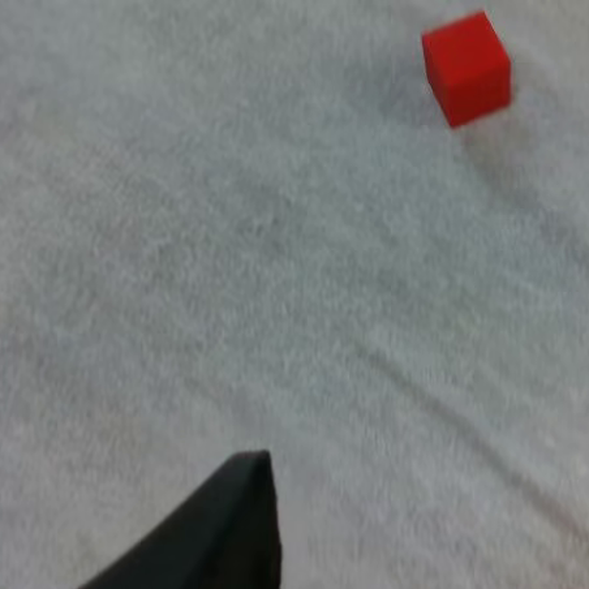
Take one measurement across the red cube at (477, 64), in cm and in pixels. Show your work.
Real span ≈ 4.7 cm
Endpoints: (430, 84), (506, 53)
Apparent span = √((506 - 430)² + (84 - 53)²) = 82 px
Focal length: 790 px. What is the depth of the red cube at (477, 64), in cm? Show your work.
Depth = focal length · real span / apparent span = 790 · 4.7 / 82 = 45.3 cm
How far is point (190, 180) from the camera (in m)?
0.468
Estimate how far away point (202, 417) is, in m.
0.418
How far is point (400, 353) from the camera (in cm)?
42.2
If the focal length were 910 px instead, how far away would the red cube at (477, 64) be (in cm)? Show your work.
Depth = focal length · real span / apparent span = 910 · 4.7 / 82 = 52.2 cm
